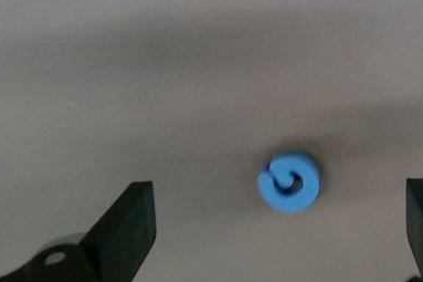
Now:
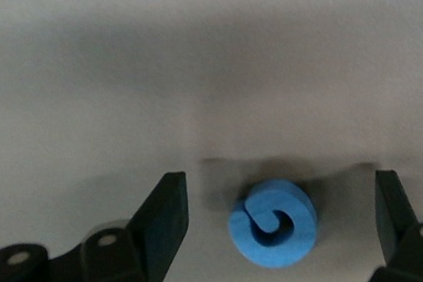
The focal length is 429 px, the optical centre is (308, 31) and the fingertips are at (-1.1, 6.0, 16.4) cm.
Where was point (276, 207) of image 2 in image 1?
[290, 170]
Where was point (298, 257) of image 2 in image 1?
[307, 204]
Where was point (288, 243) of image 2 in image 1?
[300, 195]
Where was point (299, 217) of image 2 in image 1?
[308, 177]
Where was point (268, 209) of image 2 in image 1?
[285, 171]
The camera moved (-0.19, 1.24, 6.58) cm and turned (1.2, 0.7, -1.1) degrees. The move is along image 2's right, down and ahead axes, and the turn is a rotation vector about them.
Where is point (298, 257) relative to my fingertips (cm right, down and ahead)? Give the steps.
In image 1: (307, 204)
Lens distortion: small
Without the rotation = (307, 204) rotated by (-1.2, -0.7, 1.1) degrees = (298, 214)
Shift in y = 214 - 257 = -43 px
Pixels from centre = 214 - 31 = 183 px
Depth = (focal length * move down - pixels from centre * move ahead) / shift = (429 * 1.24 - 183 * 6.58) / (-43) = (531.96 - 1204.14) / (-43) = -672.18 / (-43) = 15.6 cm
Right of the camera = (x - centre x) * depth / focal length = (298 - 308) * 15.6 / 429 = -0.4 cm
Down from the camera = (y - centre y) * depth / focal length = (257 - 31) * 15.6 / 429 = 8.2 cm
From the fingertips = (right, down, depth) - fingertips = (-0.4, 8.2, 15.6) - (-1.1, 6.0, 16.4) = (0.7, 2.2, -0.8) cm
Between the fingers? no
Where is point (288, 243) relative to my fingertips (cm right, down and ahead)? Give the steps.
In image 1: (300, 195)
Lens distortion: small
Without the rotation = (300, 195) rotated by (-1.2, -0.7, 1.1) degrees = (291, 205)
Shift in y = 205 - 243 = -38 px
Pixels from centre = 205 - 31 = 174 px
Depth = (focal length * move down - pixels from centre * move ahead) / shift = (429 * 1.24 - 174 * 6.58) / (-38) = (531.96 - 1144.92) / (-38) = -612.96 / (-38) = 16.1 cm
Right of the camera = (x - centre x) * depth / focal length = (288 - 308) * 16.1 / 429 = -0.8 cm
Down from the camera = (y - centre y) * depth / focal length = (243 - 31) * 16.1 / 429 = 8.0 cm
From the fingertips = (right, down, depth) - fingertips = (-0.8, 8.0, 16.1) - (-1.1, 6.0, 16.4) = (0.3, 2.0, -0.3) cm
Between the fingers? no
